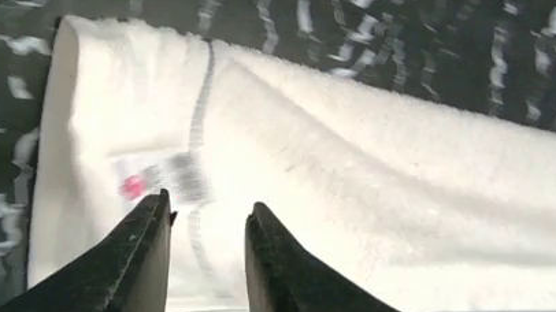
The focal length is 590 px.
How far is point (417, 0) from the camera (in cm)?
35.0
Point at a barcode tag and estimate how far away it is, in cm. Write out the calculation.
Location: (160, 170)
Edges: (118, 180), (204, 180)
Span in pixels = 204 - 118 = 86 px
Real span ≈ 4.4 cm
Depth = focal length · real span / span in pixels = 590 · 4.4 / 86 = 30.2 cm
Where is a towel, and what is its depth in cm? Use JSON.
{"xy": [475, 212], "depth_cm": 37.4}
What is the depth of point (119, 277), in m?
0.094
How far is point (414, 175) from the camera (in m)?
0.353
